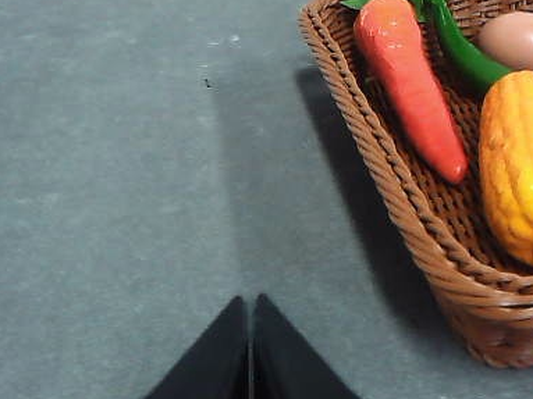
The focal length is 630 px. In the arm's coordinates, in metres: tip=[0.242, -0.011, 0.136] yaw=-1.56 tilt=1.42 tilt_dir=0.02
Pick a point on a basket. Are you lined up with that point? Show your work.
Basket: at (408, 202)
Where the gripper would land if it went straight down: below the picture
Gap right in the picture ≈ 0.054 m
Gap up in the picture ≈ 0.109 m
Picture right, in the arm's axes = (cos(yaw), sin(yaw)) = (cos(-1.56), sin(-1.56)) = (0.011, -1.000)
Picture up, in the arm's axes = (-sin(yaw), cos(yaw)) = (1.000, 0.011)
Move = gap right * picture right + gap up * picture up = 0.054 * (0.011, -1.000) + 0.109 * (1.000, 0.011) = (0.110, -0.053) m
Goal = tip + move = (0.242, -0.011) + (0.110, -0.053) = (0.352, -0.064) m
Length of the move = sqrt(0.110^2 + (-0.053)^2) = 0.122 m
Lined up (within 0.02 m)? 0.122 >= 0.02, so no
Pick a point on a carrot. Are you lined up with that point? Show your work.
Carrot: at (411, 85)
Where the gripper would land if it went straight down: below the picture
Gap right in the picture ≈ 0.085 m
Gap up in the picture ≈ 0.242 m
Picture right, in the arm's axes = (cos(yaw), sin(yaw)) = (cos(-1.56), sin(-1.56)) = (0.011, -1.000)
Picture up, in the arm's axes = (-sin(yaw), cos(yaw)) = (1.000, 0.011)
Move = gap right * picture right + gap up * picture up = 0.085 * (0.011, -1.000) + 0.242 * (1.000, 0.011) = (0.243, -0.082) m
Goal = tip + move = (0.242, -0.011) + (0.243, -0.082) = (0.485, -0.093) m
Length of the move = sqrt(0.243^2 + (-0.082)^2) = 0.256 m
Lined up (within 0.02 m)? 0.256 >= 0.02, so no
